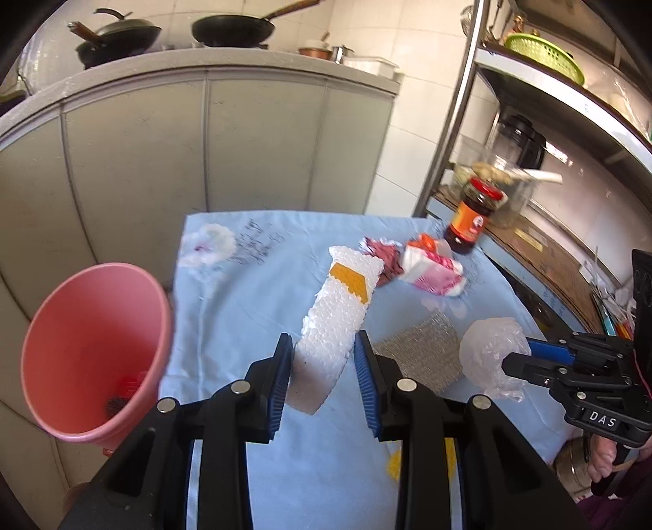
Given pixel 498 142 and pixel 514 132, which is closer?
pixel 514 132

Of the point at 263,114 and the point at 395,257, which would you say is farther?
the point at 263,114

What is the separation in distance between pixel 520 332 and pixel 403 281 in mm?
193

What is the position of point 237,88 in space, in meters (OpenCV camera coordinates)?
(-0.231, -0.503, 0.502)

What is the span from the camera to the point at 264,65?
1.592ft

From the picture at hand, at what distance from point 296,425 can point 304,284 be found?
157mm

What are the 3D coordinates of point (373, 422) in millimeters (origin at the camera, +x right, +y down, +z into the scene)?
(17, 49, 73)

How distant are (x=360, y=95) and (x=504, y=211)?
654mm

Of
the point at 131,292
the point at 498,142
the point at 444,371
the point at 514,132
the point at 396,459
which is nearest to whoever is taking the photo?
the point at 396,459

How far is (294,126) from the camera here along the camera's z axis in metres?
0.697

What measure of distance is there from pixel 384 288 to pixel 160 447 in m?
0.291

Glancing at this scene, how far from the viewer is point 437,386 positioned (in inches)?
8.48

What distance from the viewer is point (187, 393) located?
6.43 inches

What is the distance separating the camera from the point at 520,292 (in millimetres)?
425

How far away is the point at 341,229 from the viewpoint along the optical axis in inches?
14.86

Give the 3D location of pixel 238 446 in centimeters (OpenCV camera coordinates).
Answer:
(-2.3, 4.5, 5.3)

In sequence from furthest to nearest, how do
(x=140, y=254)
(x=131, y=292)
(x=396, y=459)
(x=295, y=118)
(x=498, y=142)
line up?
(x=295, y=118)
(x=140, y=254)
(x=498, y=142)
(x=131, y=292)
(x=396, y=459)

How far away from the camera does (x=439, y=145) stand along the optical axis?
463 millimetres

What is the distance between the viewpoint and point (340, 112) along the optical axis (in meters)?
0.755

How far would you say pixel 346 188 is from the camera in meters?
1.044

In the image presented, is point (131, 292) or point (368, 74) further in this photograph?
point (368, 74)

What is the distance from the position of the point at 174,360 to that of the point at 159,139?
582 mm

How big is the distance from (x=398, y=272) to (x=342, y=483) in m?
0.249
